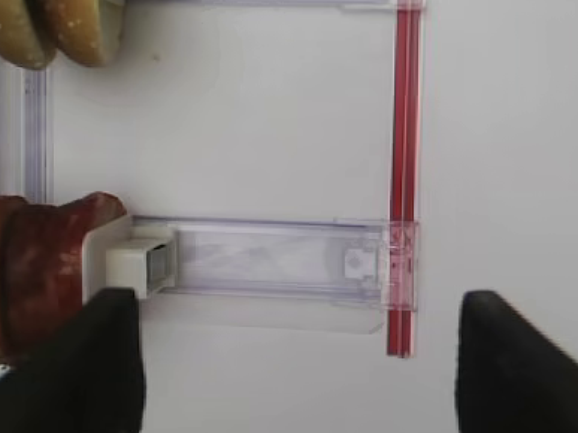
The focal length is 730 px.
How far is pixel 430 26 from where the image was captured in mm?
301

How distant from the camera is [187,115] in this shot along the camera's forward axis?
318 mm

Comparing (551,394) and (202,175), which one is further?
(202,175)

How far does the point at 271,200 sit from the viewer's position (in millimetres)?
320

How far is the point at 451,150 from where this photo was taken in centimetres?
30.9

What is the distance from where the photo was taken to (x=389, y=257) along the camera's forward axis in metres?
0.319

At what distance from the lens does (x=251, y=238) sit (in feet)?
1.061

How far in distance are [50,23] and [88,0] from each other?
0.073 feet

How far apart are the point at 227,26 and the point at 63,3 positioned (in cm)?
8.4

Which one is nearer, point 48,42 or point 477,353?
point 477,353

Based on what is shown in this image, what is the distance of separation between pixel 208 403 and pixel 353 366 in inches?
2.64

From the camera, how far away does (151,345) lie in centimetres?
33.6

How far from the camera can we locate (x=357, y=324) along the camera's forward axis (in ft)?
1.066

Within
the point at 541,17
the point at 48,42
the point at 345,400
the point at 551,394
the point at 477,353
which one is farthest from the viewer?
the point at 345,400

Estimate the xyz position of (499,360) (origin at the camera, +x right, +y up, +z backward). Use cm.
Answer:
(2.8, -1.9, -9.9)

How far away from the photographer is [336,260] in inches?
12.64

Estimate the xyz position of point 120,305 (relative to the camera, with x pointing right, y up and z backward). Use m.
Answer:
(-0.025, -0.013, -0.111)

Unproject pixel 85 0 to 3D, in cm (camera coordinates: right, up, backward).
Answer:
(-6.7, 7.2, -23.8)

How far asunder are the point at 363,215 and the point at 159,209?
91 millimetres

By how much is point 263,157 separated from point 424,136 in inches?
2.77

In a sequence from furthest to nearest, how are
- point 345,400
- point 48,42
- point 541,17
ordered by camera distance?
point 345,400 → point 541,17 → point 48,42

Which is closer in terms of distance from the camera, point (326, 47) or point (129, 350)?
point (129, 350)
